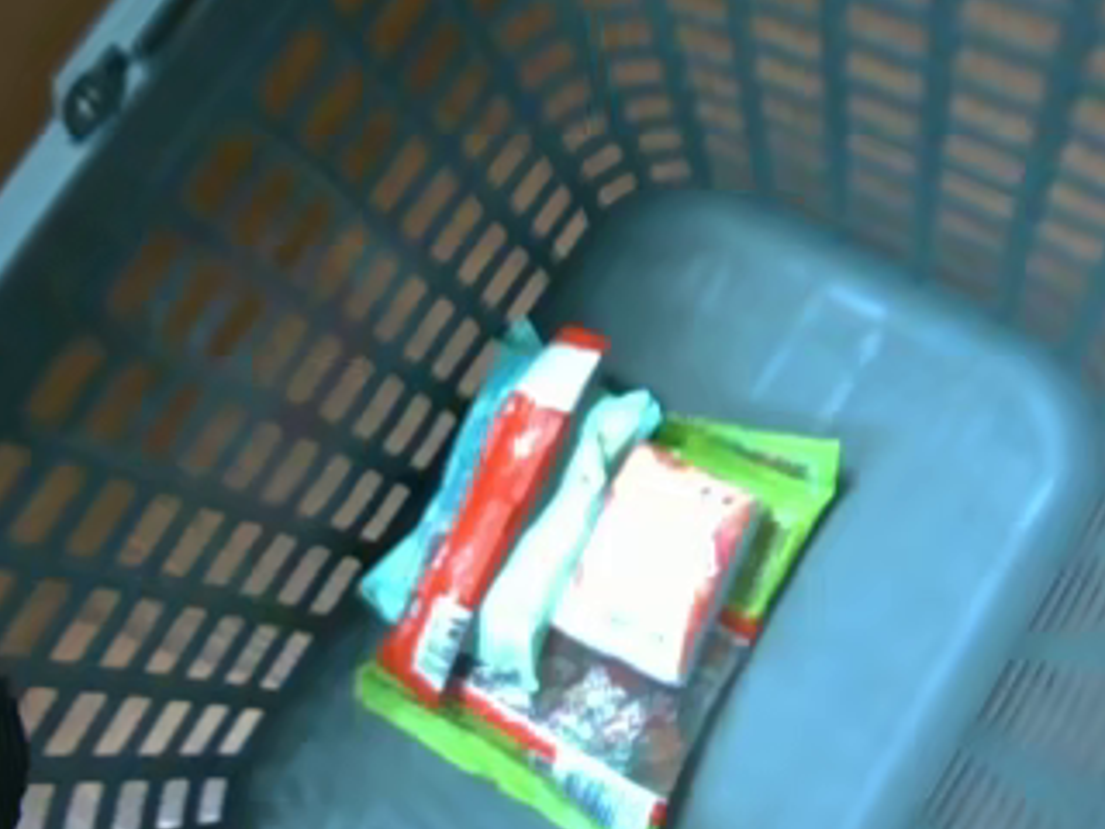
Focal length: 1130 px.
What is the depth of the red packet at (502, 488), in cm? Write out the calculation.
True size ≈ 15.3 cm
Endpoints: (404, 688), (580, 331)
Size in pixels = √((580 − 404)² + (688 − 331)²) = 398 px
Depth = focal length × true size ÷ size in pixels = 1130 × 15.3 ÷ 398 = 43.4 cm
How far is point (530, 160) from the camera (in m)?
0.446
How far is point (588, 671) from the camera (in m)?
0.415
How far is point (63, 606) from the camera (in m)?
0.354
